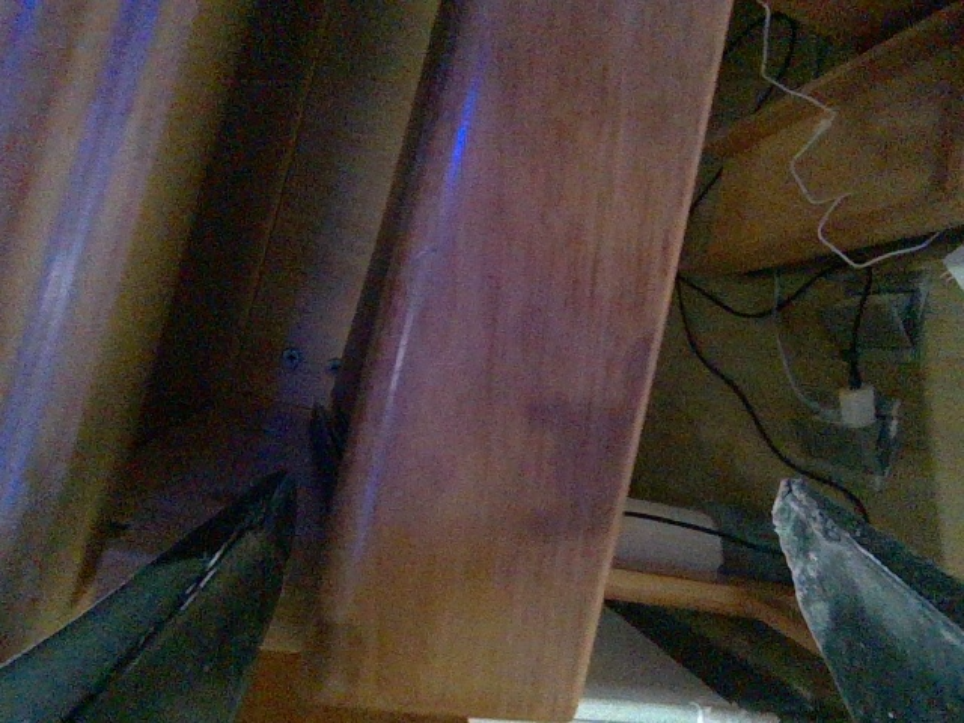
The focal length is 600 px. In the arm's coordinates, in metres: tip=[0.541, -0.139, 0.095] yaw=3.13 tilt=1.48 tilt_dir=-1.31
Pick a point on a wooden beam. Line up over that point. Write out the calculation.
Wooden beam: at (512, 348)
Going straight down, the gripper lands at: (534, 496)
Offset right in the image ≈ 0.020 m, ignoring height (the point only appears left of the landing spot because of the viewpoint)
Offset up in the image ≈ 0.011 m
Image right, in the arm's axes = (cos(yaw), sin(yaw)) = (cos(3.13), sin(3.13)) = (-1.000, 0.012)
Image up, in the arm's axes = (-sin(yaw), cos(yaw)) = (-0.012, -1.000)
Move = offset right × image right + offset up × image up = 0.020 × (-1.000, 0.012) + 0.011 × (-0.012, -1.000) = (-0.020, -0.011) m
New position = tip + move = (0.541, -0.139) + (-0.020, -0.011) = (0.521, -0.150) m
Length of the move = √((-0.020)² + (-0.011)²) = 0.023 m
Lined up before moving (within 0.02 m)? 0.023 ≥ 0.02, so no
